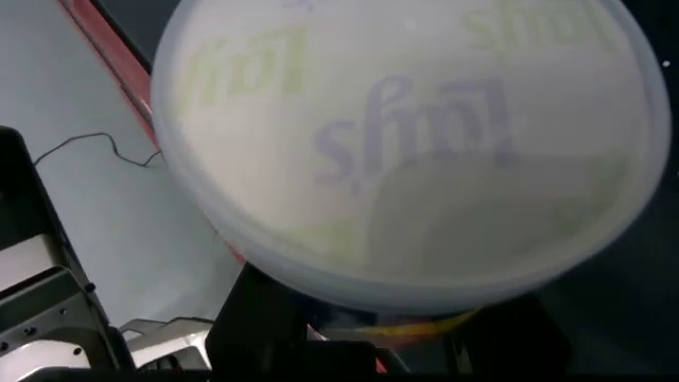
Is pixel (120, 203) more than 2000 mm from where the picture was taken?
No.
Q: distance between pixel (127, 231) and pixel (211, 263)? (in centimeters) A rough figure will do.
Approximately 35 cm.
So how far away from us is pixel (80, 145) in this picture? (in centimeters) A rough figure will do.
About 141 cm from the camera.
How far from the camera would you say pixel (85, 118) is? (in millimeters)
Estimated at 1450 mm.
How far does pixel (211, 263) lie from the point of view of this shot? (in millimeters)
1186 mm or so.
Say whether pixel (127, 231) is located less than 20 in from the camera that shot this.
No.
